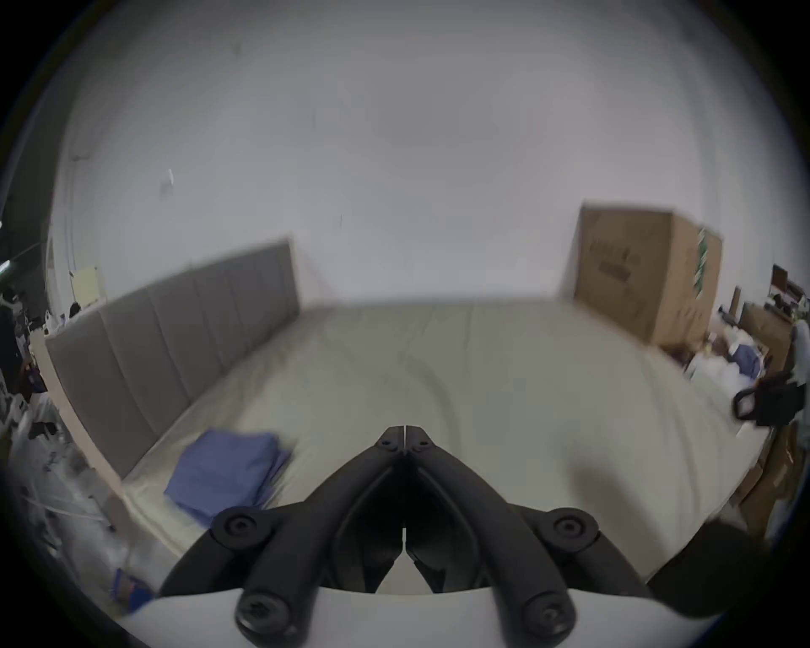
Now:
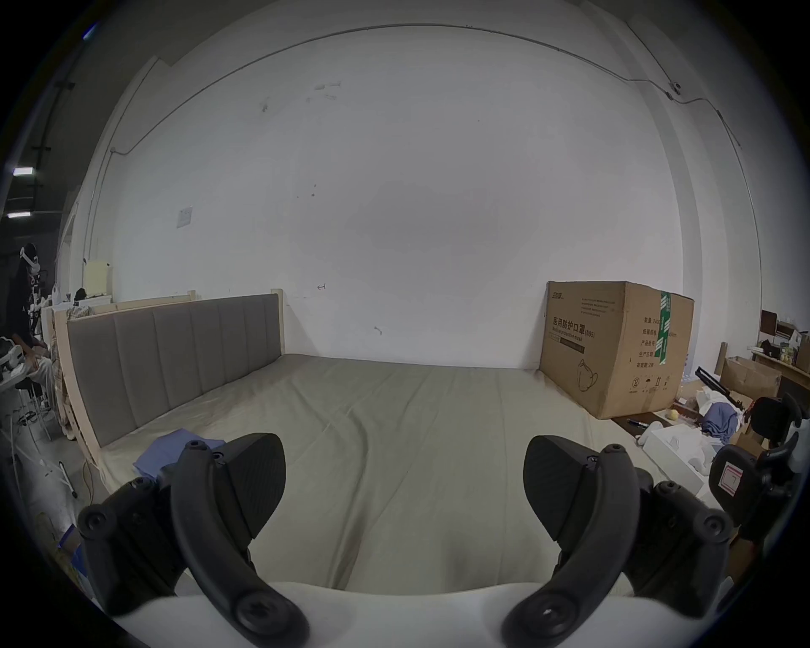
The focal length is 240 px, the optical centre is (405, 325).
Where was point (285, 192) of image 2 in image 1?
[278, 131]
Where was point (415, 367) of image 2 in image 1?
[453, 300]
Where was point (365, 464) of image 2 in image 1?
[453, 418]
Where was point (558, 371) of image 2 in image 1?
[598, 298]
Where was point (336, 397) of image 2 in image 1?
[384, 343]
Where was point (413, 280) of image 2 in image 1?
[442, 207]
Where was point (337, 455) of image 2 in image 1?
[415, 414]
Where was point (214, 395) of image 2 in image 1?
[239, 369]
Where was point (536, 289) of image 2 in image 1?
[570, 214]
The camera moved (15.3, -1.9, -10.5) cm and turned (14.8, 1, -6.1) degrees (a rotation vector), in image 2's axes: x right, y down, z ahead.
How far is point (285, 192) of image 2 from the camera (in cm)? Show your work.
Match in image 1: (278, 131)
Lens distortion: too large to triangulate
Depth by eye ≈ 121.8 cm
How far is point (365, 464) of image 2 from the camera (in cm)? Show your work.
Match in image 1: (453, 418)
Lens distortion: too large to triangulate
Depth by eye ≈ 49.2 cm
